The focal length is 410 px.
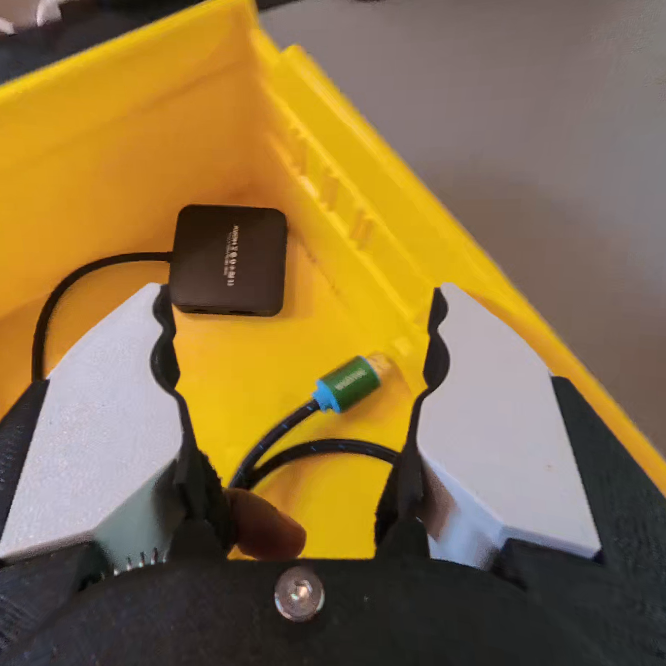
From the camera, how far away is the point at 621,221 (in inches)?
10.28

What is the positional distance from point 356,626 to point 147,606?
0.97 inches

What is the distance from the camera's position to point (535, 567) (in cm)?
6.0

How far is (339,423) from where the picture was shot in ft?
0.69

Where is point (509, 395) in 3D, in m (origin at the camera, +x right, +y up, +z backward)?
(0.035, -0.012, -0.086)

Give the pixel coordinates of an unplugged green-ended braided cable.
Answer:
(346,384)

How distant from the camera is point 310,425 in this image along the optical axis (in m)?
0.21

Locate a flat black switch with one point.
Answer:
(230,260)

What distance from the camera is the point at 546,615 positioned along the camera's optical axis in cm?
5.1

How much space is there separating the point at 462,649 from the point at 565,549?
23 millimetres

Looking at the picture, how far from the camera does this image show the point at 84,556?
0.185 feet

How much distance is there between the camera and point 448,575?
5.4 centimetres

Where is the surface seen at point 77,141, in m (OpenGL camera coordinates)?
(-0.106, 0.079, -0.156)

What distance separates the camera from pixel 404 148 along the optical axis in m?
0.26

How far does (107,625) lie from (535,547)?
0.06m

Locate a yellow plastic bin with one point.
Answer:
(27, 163)

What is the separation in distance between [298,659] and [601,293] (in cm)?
26.1
